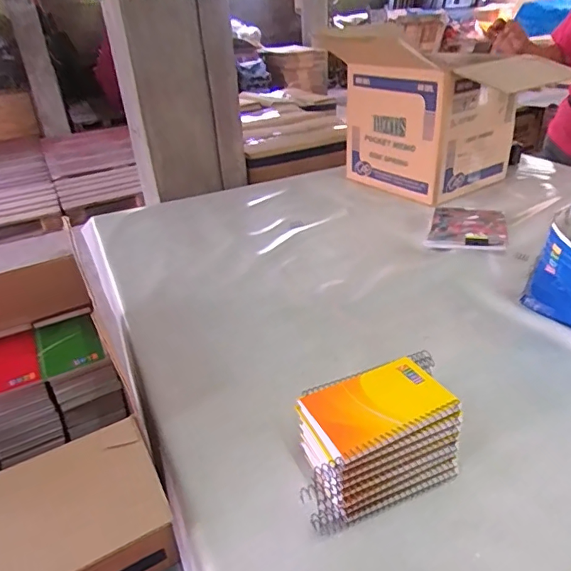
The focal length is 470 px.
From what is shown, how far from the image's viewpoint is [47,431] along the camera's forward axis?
62.2 centimetres

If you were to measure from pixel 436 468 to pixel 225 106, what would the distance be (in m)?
0.974

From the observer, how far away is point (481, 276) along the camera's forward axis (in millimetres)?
779

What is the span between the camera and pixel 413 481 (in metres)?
0.453

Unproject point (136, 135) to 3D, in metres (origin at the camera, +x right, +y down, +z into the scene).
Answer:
(-0.376, -0.377, 1.197)

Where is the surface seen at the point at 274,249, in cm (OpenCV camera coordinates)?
(-2.2, -6.9, 91.6)

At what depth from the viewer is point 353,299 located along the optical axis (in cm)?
75.2

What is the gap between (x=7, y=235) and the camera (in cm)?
242.7

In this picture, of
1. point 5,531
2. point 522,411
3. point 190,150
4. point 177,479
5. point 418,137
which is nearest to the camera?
point 5,531

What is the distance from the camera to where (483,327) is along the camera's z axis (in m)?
0.674

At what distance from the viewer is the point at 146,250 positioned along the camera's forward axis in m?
0.892

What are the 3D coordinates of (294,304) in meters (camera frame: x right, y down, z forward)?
(0.015, 0.031, 0.751)

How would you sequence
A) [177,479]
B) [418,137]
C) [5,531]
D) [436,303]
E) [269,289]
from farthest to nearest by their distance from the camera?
[418,137] → [269,289] → [436,303] → [177,479] → [5,531]

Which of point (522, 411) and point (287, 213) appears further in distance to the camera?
point (287, 213)

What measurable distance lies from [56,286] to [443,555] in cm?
54.9

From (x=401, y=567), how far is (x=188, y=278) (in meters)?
0.568

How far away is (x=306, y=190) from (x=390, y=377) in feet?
2.572

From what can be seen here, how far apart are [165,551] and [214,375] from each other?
0.240m

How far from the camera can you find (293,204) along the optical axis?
3.587 feet

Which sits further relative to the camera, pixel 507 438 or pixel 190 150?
pixel 190 150

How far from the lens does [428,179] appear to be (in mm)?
1019

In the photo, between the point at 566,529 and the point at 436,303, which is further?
the point at 436,303

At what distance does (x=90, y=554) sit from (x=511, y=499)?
1.263 ft
